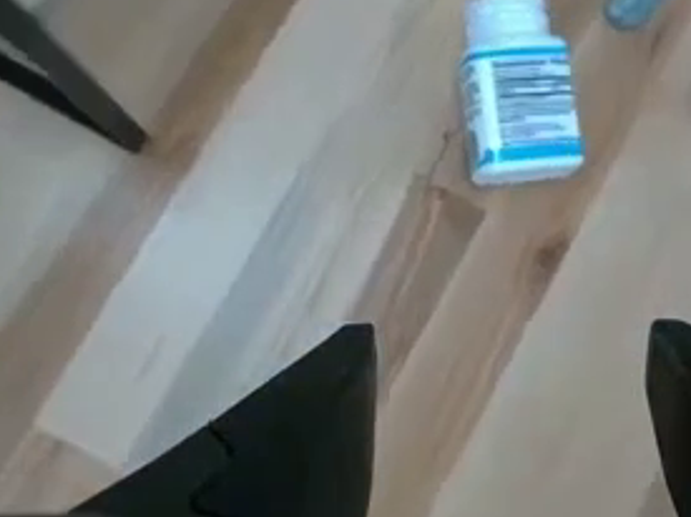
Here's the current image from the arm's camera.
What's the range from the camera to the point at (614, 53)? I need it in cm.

40.0 cm or so.

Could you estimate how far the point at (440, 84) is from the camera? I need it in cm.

Roughly 39.7 cm from the viewpoint.

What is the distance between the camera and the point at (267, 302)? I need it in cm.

It's 38.8 cm away.

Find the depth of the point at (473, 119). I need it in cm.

I'd say 36.7 cm.

